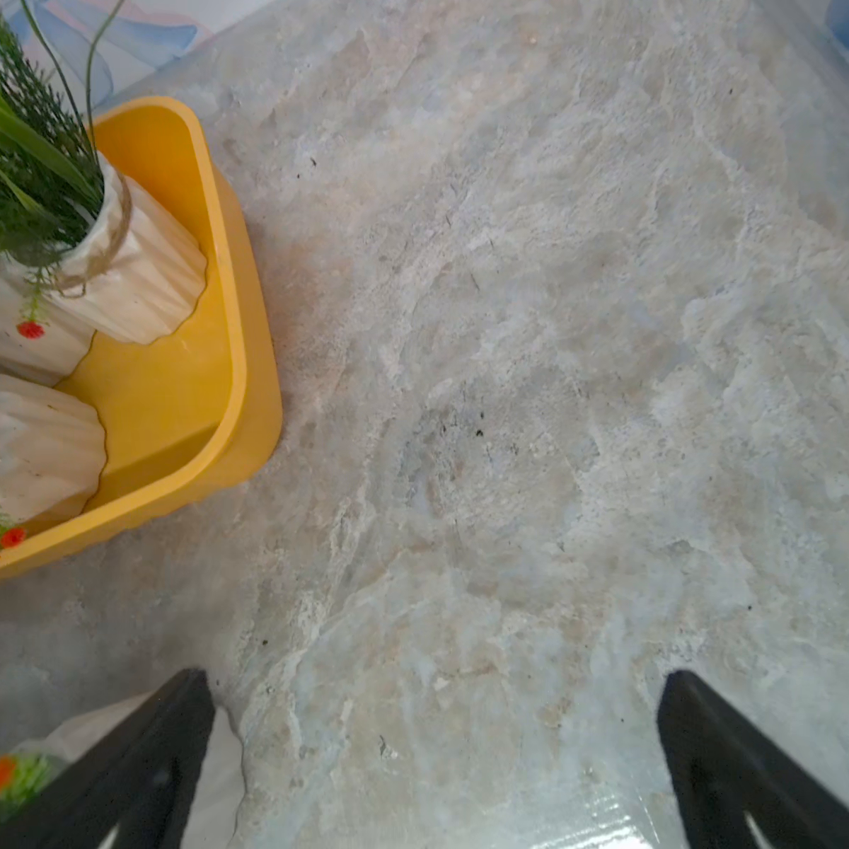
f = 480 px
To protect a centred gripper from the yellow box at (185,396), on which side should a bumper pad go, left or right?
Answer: Left.
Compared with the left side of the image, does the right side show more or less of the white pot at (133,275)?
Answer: Less.
